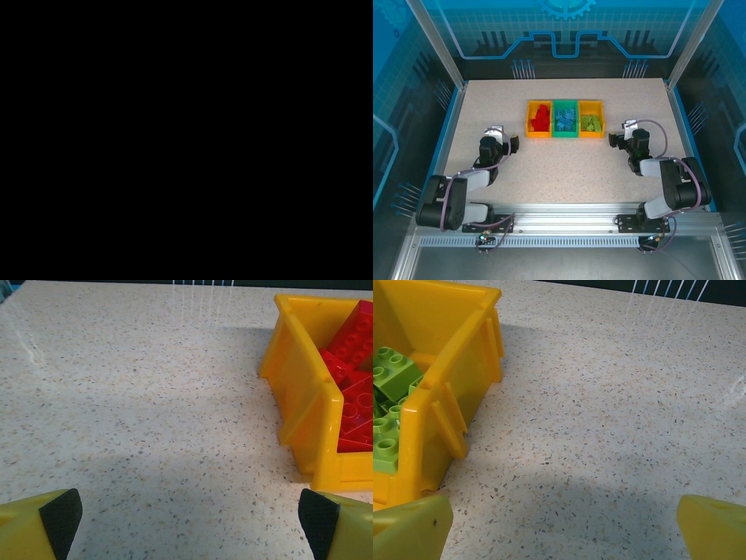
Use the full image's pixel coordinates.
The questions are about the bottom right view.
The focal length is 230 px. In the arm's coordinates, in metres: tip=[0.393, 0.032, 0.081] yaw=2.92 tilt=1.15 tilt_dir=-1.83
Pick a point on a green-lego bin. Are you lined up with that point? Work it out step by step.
Green-lego bin: pixel (448, 390)
Going straight down, the gripper lands at: (555, 545)
Offset right in the image ≈ -0.066 m
Offset up in the image ≈ 0.066 m
Image right, in the arm's axes = (cos(yaw), sin(yaw)) = (cos(2.92), sin(2.92)) = (-0.976, 0.220)
Image up, in the arm's axes = (-sin(yaw), cos(yaw)) = (-0.220, -0.976)
Move = offset right × image right + offset up × image up = -0.066 × (-0.976, 0.220) + 0.066 × (-0.220, -0.976) = (0.050, -0.079) m
Target = tip + move = (0.393, 0.032) + (0.050, -0.079) = (0.443, -0.047) m
Length of the move = √(0.050² + (-0.079)²) = 0.093 m
Lined up (within 0.02 m)? 0.093 ≥ 0.02, so no
